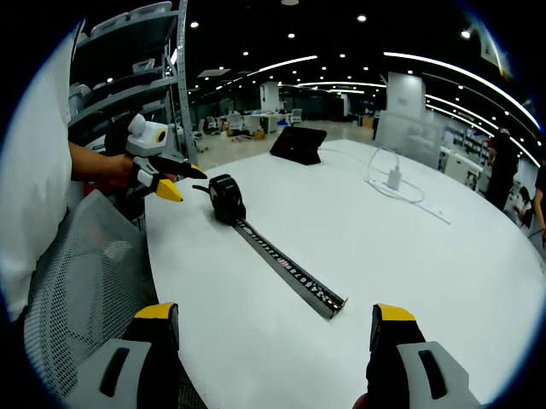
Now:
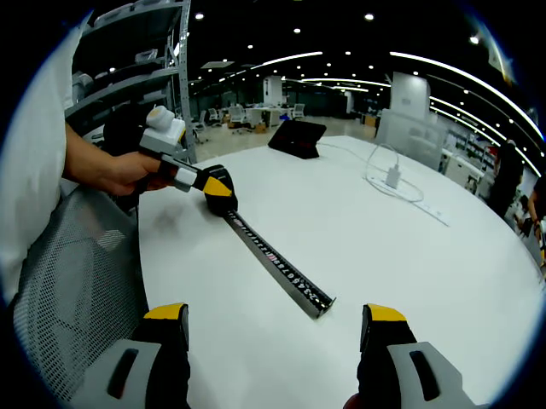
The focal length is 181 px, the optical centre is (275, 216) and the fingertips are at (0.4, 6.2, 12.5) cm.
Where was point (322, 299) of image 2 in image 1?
[335, 300]
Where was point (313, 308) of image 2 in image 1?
[326, 309]
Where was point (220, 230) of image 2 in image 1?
[229, 238]
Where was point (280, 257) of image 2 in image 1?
[291, 263]
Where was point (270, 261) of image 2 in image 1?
[282, 266]
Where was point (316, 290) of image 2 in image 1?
[328, 292]
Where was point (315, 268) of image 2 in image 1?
[325, 271]
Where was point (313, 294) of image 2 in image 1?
[325, 296]
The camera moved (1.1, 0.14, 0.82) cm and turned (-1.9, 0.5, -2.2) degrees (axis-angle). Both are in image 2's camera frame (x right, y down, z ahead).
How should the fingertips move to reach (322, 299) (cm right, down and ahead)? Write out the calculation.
Same point in image 1: (335, 300)
Lens distortion: too large to triangulate
Depth ~ 18.4 cm
Right of the camera ~ 5.3 cm
Down from the camera ~ 9.4 cm
Offset = (right, down, depth) - fingertips = (5.3, 9.4, 18.4) - (0.4, 6.2, 12.5) = (4.9, 3.2, 5.9) cm
Between the fingers? no
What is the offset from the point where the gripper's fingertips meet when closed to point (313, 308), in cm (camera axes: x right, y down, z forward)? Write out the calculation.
Same point in image 1: (326, 309)
Lens distortion: too large to triangulate
Depth ~ 18.2 cm
Right of the camera ~ 4.3 cm
Down from the camera ~ 10.3 cm
Offset = (right, down, depth) - fingertips = (4.3, 10.3, 18.2) - (0.4, 6.2, 12.5) = (3.9, 4.1, 5.7) cm
Between the fingers? no
